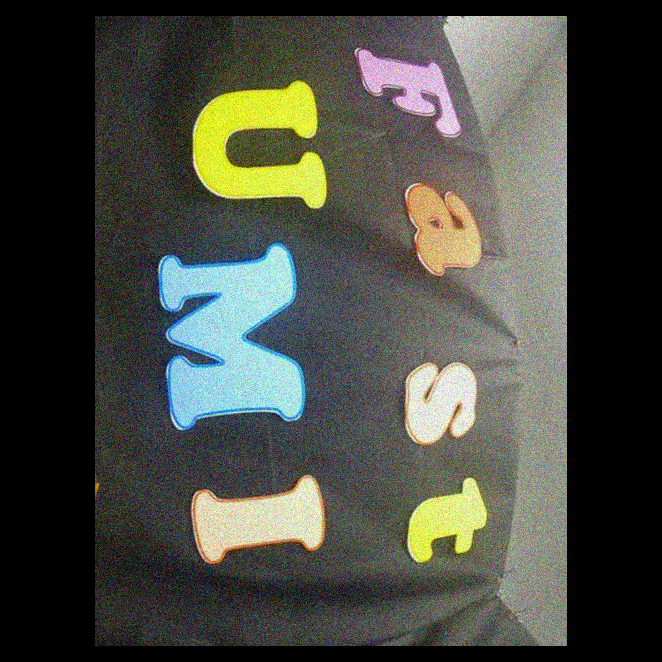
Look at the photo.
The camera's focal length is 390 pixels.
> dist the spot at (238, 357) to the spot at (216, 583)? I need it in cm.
50.0 cm
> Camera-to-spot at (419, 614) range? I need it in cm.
83.5 cm
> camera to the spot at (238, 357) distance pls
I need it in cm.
69.8 cm
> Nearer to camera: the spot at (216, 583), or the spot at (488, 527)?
the spot at (216, 583)
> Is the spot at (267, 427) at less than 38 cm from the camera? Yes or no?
no
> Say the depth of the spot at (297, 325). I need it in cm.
74.8 cm
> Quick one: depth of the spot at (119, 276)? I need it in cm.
62.3 cm
